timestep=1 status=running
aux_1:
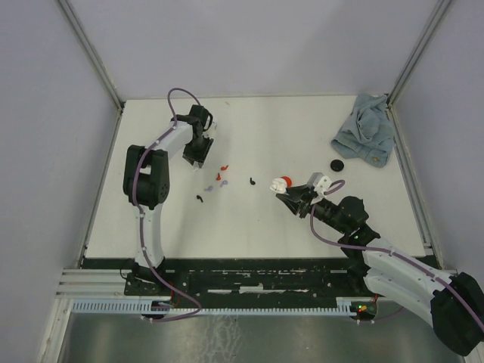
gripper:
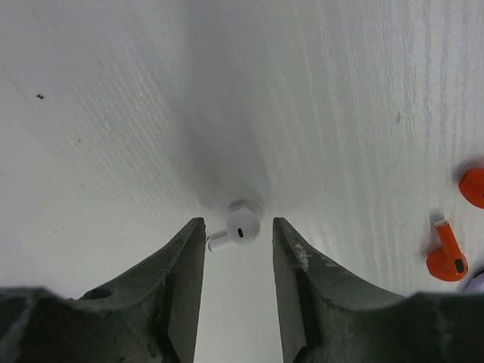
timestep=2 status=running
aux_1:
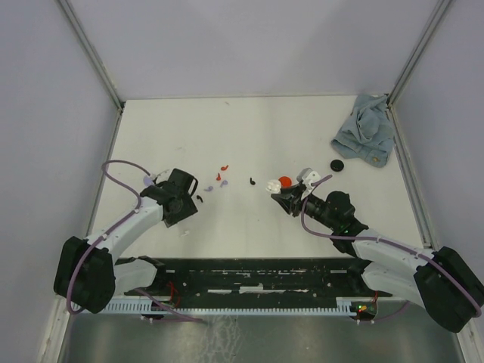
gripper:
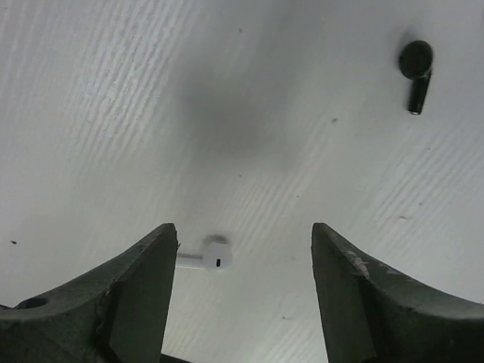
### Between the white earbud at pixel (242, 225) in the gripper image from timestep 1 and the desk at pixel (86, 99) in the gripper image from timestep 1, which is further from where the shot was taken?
I think the white earbud.

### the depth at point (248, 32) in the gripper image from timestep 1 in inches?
4.4 inches.

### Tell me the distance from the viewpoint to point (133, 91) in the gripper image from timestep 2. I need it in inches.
Roughly 6.2 inches from the viewpoint.

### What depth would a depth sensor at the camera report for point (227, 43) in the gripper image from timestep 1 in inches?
Point (227, 43) in the gripper image from timestep 1 sits about 4.5 inches away.

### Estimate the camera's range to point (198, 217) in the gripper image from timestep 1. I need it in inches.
Point (198, 217) in the gripper image from timestep 1 sits about 5.8 inches away.

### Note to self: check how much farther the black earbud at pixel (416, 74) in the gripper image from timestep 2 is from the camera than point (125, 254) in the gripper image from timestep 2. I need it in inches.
1.6 inches.

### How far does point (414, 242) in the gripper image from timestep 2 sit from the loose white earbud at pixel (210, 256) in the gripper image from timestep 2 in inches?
They're about 4.4 inches apart.

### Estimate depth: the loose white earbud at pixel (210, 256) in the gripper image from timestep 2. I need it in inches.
7.7 inches.

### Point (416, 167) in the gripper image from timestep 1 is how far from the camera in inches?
5.3 inches or so.

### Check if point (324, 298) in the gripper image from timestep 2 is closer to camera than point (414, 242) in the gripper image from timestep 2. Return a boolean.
True

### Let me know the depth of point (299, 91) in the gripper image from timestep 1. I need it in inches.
The depth is 4.8 inches.

